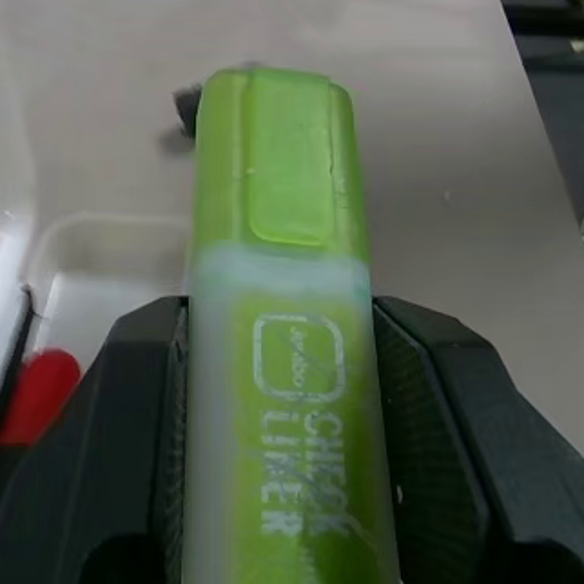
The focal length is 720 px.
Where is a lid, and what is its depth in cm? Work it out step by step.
Pixel: (278, 167)
Opposite edges: (196, 160), (357, 164)
Apparent span = sqrt((357 - 196)^2 + (164 - 160)^2) = 161 px
True span ≈ 2.4 cm
Depth = focal length * true span / apparent span = 720 * 2.4 / 161 = 10.7 cm
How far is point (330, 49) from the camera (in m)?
0.317
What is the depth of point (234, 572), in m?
0.072
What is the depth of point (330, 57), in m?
0.312
